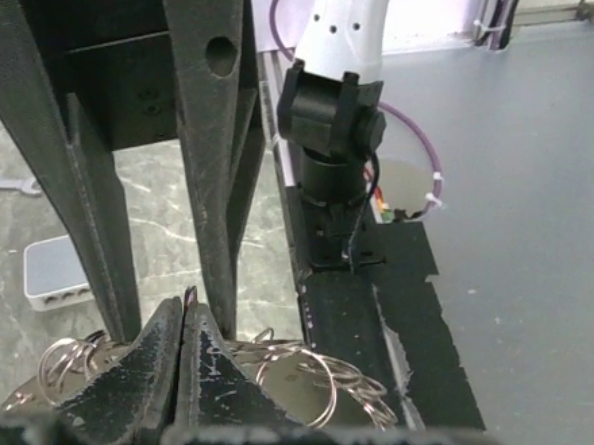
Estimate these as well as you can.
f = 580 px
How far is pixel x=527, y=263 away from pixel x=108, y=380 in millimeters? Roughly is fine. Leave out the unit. 520
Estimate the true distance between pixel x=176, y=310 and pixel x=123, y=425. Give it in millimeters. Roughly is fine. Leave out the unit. 59
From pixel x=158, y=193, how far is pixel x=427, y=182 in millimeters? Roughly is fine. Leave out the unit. 281
